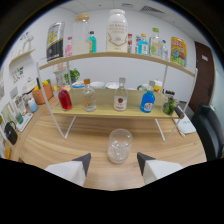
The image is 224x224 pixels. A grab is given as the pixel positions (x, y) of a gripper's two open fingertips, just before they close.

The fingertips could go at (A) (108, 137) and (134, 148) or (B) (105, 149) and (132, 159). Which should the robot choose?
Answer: A

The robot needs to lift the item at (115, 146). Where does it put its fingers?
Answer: [[105, 140], [134, 145]]

